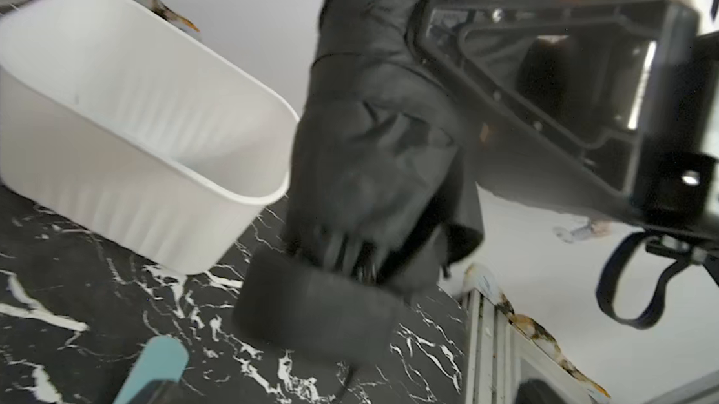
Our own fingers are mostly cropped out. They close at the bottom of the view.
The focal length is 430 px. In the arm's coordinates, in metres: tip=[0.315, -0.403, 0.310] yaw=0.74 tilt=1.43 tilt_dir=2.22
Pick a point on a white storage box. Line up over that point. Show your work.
White storage box: pixel (159, 210)
Where the gripper would land: below the image
Gap right in the image ≈ -0.054 m
Gap up in the image ≈ 0.213 m
Image right, in the arm's axes = (cos(yaw), sin(yaw)) = (cos(0.74), sin(0.74)) = (0.738, 0.674)
Image up, in the arm's axes = (-sin(yaw), cos(yaw)) = (-0.674, 0.738)
Move = gap right × image right + gap up × image up = -0.054 × (0.738, 0.674) + 0.213 × (-0.674, 0.738) = (-0.183, 0.121) m
New position = tip + move = (0.315, -0.403) + (-0.183, 0.121) = (0.132, -0.282) m
Distance to move = √((-0.183)² + 0.121²) = 0.219 m
Already lined up (within 0.02 m)? 0.219 ≥ 0.02, so no
